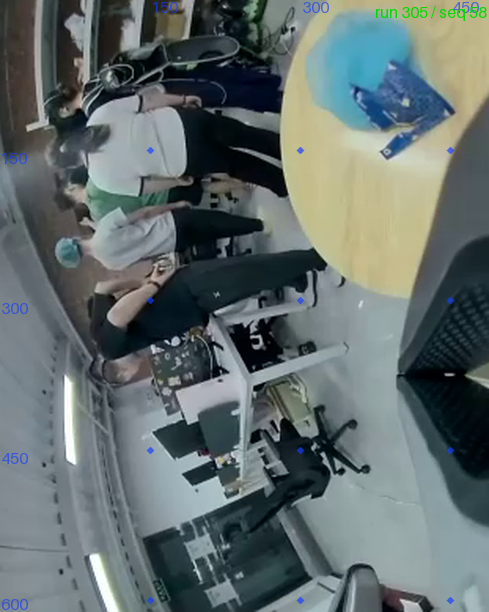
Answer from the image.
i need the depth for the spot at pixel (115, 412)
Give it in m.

The z-distance from the camera to the spot at pixel (115, 412) is 4.47 m.

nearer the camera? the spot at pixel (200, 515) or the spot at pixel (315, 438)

When the spot at pixel (200, 515) and the spot at pixel (315, 438) are compared by distance to the camera, the closer is the spot at pixel (315, 438).

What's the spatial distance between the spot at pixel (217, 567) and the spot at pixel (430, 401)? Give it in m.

The estimated distance from the spot at pixel (430, 401) to the spot at pixel (217, 567) is 4.75 m.

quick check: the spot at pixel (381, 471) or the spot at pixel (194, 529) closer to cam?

Between the spot at pixel (381, 471) and the spot at pixel (194, 529), the lens is nearest to the spot at pixel (381, 471).

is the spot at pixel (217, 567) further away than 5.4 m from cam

No

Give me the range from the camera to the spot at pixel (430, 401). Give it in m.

Seen from the camera, the spot at pixel (430, 401) lies at a depth of 0.07 m.

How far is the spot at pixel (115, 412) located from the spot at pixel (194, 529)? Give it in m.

distance from the spot at pixel (115, 412) to the spot at pixel (194, 529) is roughly 2.85 m

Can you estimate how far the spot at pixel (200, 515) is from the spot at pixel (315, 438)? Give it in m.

The spot at pixel (315, 438) and the spot at pixel (200, 515) are 3.04 m apart.

